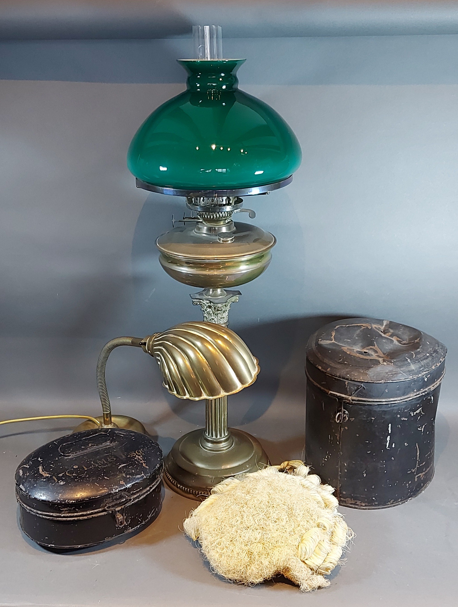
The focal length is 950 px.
- Check which is bigger: the black cylindrical tin box at pixel (372, 409) or the tin box lid at pixel (88, 471). Answer in a sentence.
- The black cylindrical tin box comes out bigger.
- Verify: width of the black cylindrical tin box at pixel (372, 409) > 0.17m?
- Yes
- Width of the green glass lamp shade at pixel (213, 135) greater than 0.1m?
- Yes
- I need the length of the brass oil lamp at pixel (207, 240). (Unit: metres) No need to be exact. Tell me briefly.
- 0.7m end to end.
- how far is the black cylindrical tin box at pixel (372, 409) from the green glass lamp shade at pixel (213, 135) in real life
(Unit: metres) No need to be exact. Answer in a sentence.
- It comes to 0.5m.
